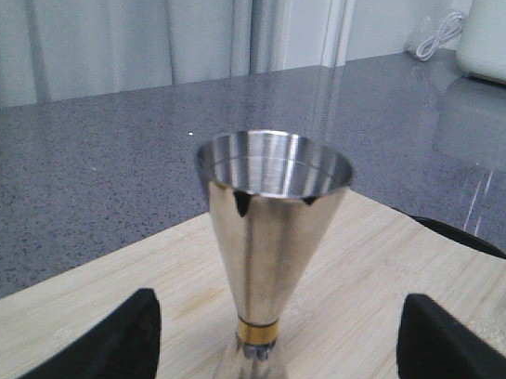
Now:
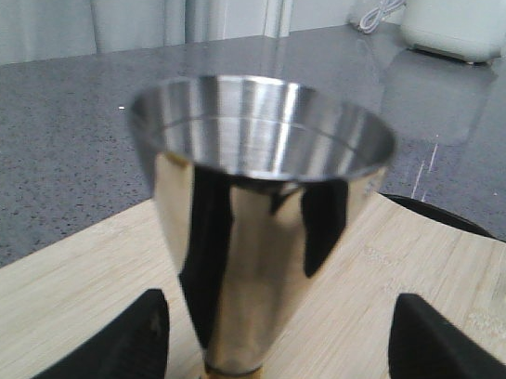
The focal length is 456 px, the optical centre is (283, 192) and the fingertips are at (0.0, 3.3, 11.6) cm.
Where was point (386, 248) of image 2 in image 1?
[405, 262]
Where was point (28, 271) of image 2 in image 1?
[115, 262]
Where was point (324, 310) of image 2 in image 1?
[343, 307]
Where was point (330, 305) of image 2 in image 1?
[349, 303]
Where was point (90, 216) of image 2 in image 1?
[163, 223]
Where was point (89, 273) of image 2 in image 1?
[162, 266]
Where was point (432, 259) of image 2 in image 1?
[445, 274]
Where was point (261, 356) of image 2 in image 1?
[276, 314]
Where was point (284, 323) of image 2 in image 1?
[287, 288]
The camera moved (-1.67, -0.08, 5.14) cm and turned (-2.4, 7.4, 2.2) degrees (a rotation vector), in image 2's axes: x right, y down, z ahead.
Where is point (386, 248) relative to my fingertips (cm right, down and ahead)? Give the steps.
Match in image 1: (405, 262)
Lens distortion: small
With the camera's turn undone = (405, 262) rotated by (2.4, -7.4, -2.2) degrees = (345, 238)
Shift in x = 345 - 386 = -41 px
Pixels from centre = 345 - 283 = 62 px
Depth = (focal length * move right - pixels from centre * move ahead) / shift = (456 * (-1.67) - 62 * 5.14) / (-41) = (-761.52 - 318.68) / (-41) = -1080.2 / (-41) = 26.3 cm
Right of the camera = (x - centre x) * depth / focal length = (386 - 283) * 26.3 / 456 = 5.9 cm
Down from the camera = (y - centre y) * depth / focal length = (248 - 192) * 26.3 / 456 = 3.2 cm
From the fingertips = (right, down, depth) - fingertips = (5.9, 3.2, 26.3) - (0.0, 3.3, 11.6) = (5.9, -0.1, 14.7) cm
If I closed now, would that point be between the fingertips? no
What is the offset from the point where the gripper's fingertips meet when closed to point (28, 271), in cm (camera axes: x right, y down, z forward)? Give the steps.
Match in image 1: (115, 262)
Lens distortion: small, but the parallax is too slight for a reliable depth
Depth ≈ 20.1 cm
Right of the camera = (x - centre x) * depth / focal length = (28 - 283) * 20.1 / 456 = -11.2 cm
Down from the camera = (y - centre y) * depth / focal length = (271 - 192) * 20.1 / 456 = 3.5 cm
From the fingertips = (right, down, depth) - fingertips = (-11.2, 3.5, 20.1) - (0.0, 3.3, 11.6) = (-11.2, 0.2, 8.5) cm
If I closed now, would that point be between the fingertips? no
